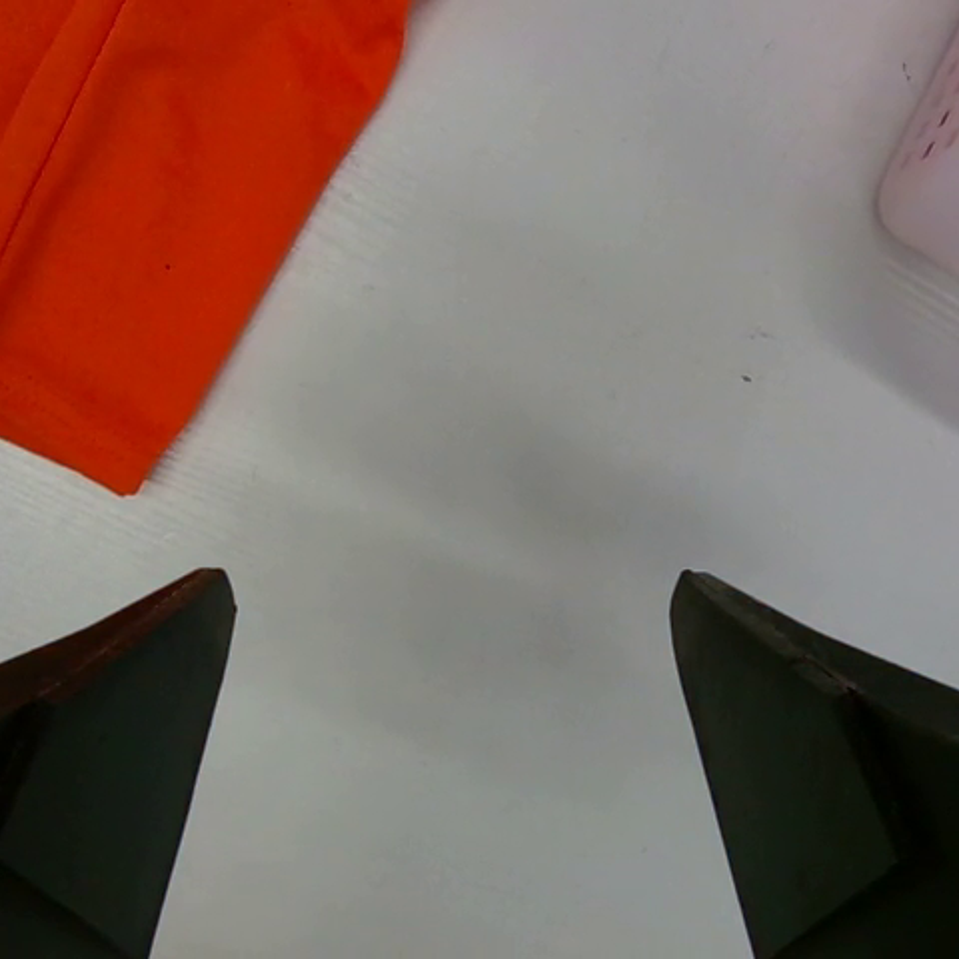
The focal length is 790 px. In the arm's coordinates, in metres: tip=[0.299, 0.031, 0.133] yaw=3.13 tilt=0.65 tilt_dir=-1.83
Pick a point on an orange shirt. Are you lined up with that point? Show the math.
Orange shirt: at (76, 200)
Spot straight below the gripper: (385, 450)
Gap right in the image ≈ -0.093 m
Gap up in the image ≈ 0.084 m
Image right, in the arm's axes = (cos(yaw), sin(yaw)) = (cos(3.13), sin(3.13)) = (-1.000, 0.012)
Image up, in the arm's axes = (-sin(yaw), cos(yaw)) = (-0.012, -1.000)
Move = gap right · image right + gap up · image up = -0.093 · (-1.000, 0.012) + 0.084 · (-0.012, -1.000) = (0.092, -0.085) m
New position = tip + move = (0.299, 0.031) + (0.092, -0.085) = (0.391, -0.054) m
Length of the move = √(0.092² + (-0.085)²) = 0.125 m
Lined up (within 0.02 m)? 0.125 ≥ 0.02, so no
